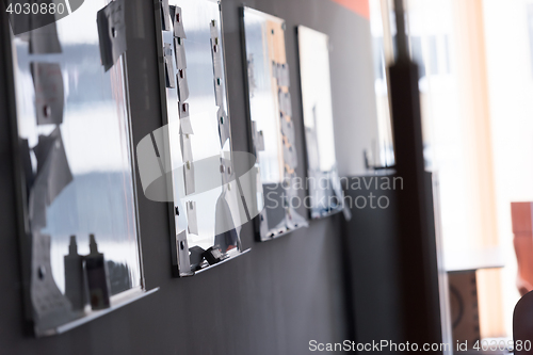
excess range of the point at (270, 160) relative to the bottle at (97, 277) ... 0.90 meters
excess range of the point at (251, 140) relative to the point at (194, 223) ... 0.38 meters
d(the bottle at (97, 277), the point at (270, 160)) ... 1.05 meters
the point at (441, 180) depth ... 2.23 meters
the point at (441, 180) to the point at (251, 140) straight line ... 0.76 meters
